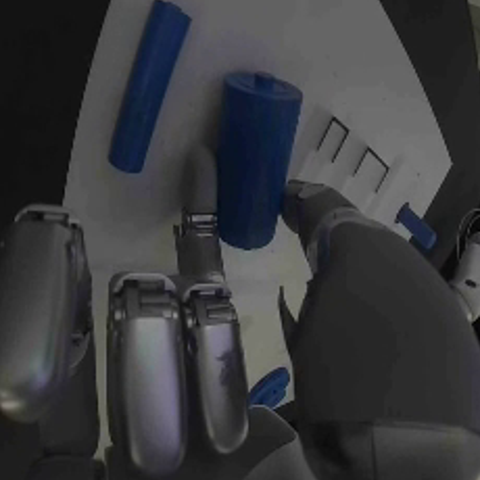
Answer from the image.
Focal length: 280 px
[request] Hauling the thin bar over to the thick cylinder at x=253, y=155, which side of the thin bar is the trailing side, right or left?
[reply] left
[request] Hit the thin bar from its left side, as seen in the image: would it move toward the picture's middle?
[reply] yes
